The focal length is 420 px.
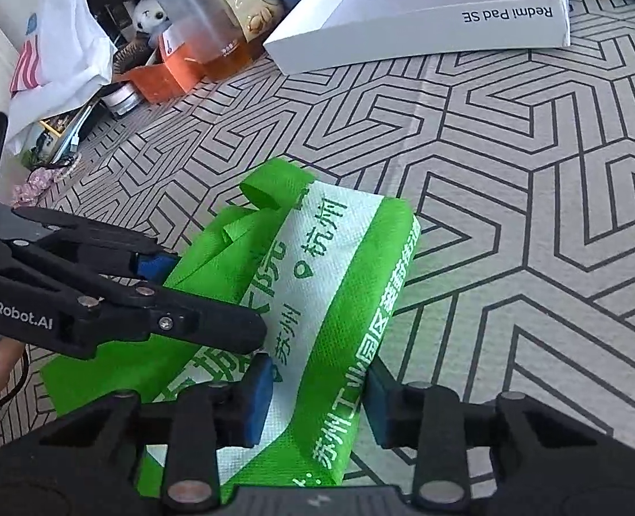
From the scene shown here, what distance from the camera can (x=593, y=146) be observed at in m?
0.189

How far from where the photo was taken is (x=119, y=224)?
13.92 inches

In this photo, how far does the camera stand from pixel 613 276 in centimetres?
14.6

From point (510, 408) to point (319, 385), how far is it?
0.255ft

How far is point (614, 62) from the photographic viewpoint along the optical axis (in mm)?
218

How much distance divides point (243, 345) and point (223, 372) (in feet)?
0.053

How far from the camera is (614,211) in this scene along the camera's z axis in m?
0.162

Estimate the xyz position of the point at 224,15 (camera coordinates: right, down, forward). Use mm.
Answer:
(-105, -276, 424)

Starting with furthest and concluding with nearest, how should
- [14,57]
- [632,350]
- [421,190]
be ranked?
[14,57] > [421,190] > [632,350]

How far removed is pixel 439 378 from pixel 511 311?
0.131ft

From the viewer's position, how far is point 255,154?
319mm

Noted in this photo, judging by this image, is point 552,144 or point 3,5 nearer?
point 552,144

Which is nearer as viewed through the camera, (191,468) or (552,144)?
(191,468)

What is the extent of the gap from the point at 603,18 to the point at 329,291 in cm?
32.6

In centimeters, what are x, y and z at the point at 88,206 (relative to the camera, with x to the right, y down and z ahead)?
(-24.8, -5.7, 41.7)

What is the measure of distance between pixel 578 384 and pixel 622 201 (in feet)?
0.305

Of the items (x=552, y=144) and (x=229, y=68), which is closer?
(x=552, y=144)

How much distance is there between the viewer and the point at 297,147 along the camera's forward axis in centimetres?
29.9

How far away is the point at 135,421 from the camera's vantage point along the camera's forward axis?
3.19 inches

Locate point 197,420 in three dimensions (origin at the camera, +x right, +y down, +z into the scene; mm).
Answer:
(-24, 33, 79)

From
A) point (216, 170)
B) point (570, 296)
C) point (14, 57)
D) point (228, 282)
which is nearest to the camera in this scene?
point (570, 296)

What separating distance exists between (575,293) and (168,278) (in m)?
0.188

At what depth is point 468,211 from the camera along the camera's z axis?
0.200 meters
